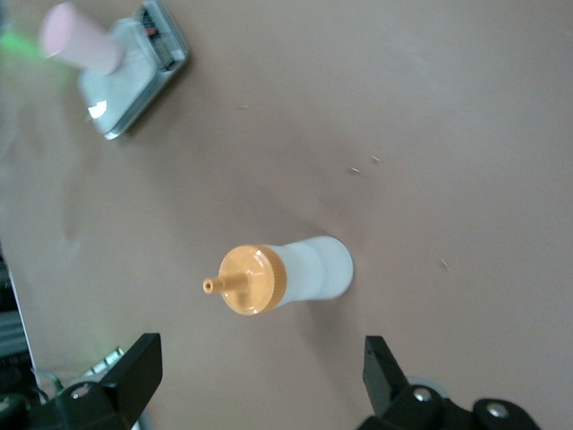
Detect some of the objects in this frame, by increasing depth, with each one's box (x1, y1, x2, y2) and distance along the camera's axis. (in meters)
white squeeze bottle: [203, 236, 354, 315]; 0.257 m
pink cup: [38, 2, 124, 74]; 0.488 m

